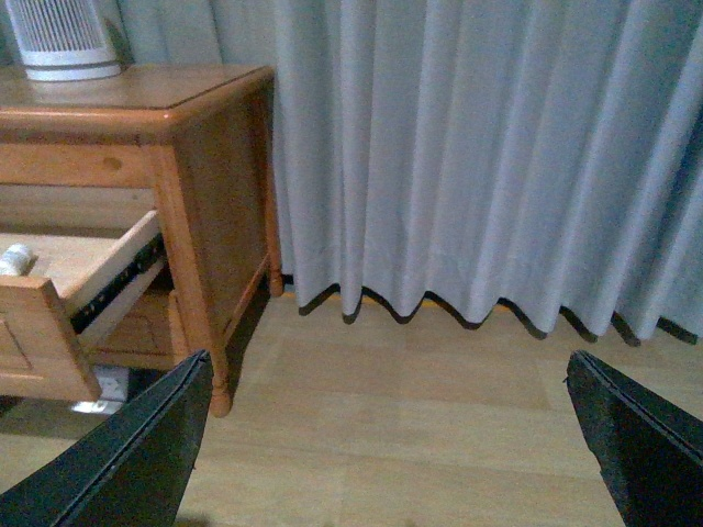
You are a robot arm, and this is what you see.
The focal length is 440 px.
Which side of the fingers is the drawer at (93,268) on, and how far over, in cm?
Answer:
Should be 27.2 cm left.
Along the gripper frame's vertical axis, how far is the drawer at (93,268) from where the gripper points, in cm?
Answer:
It's 15.2 cm down in the gripper's frame.
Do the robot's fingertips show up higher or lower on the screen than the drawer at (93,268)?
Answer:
In the 2D image, the robot's fingertips appear lower than the drawer at (93,268).
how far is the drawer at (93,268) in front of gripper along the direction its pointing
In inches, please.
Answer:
Estimated 12.1 in.
